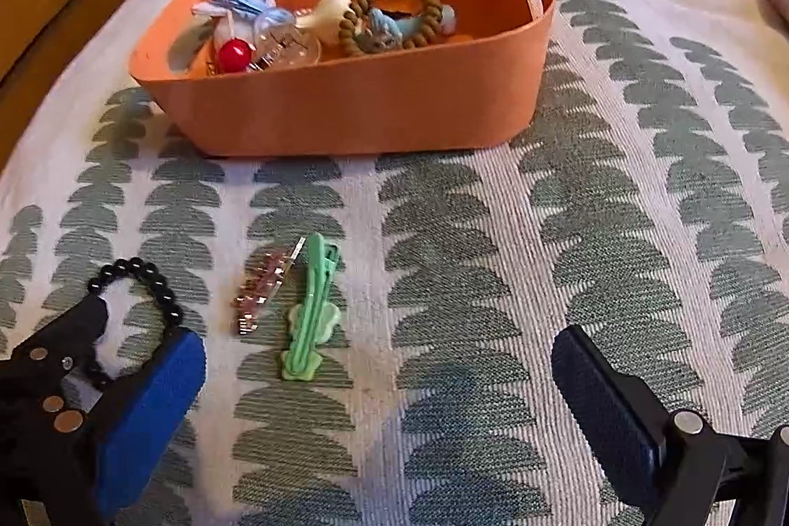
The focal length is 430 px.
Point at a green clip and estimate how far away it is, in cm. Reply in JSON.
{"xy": [314, 321], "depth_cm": 16.0}
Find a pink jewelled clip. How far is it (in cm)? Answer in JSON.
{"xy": [259, 286], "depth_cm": 16.9}
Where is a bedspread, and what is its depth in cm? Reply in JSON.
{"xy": [414, 507], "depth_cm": 11.9}
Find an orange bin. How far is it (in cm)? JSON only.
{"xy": [457, 94], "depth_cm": 15.5}
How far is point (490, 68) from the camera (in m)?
0.143
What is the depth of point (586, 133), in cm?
17.5
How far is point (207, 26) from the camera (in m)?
0.244
